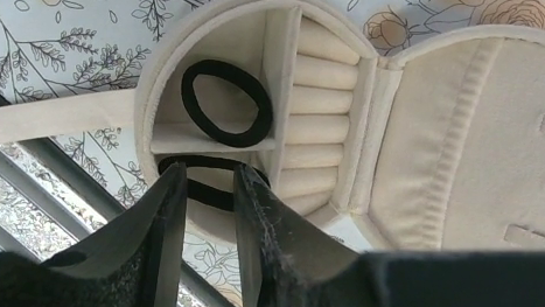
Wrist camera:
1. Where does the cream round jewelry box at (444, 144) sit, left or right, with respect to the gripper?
I'd say right.
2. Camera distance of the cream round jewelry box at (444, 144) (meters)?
0.169 m, roughly.
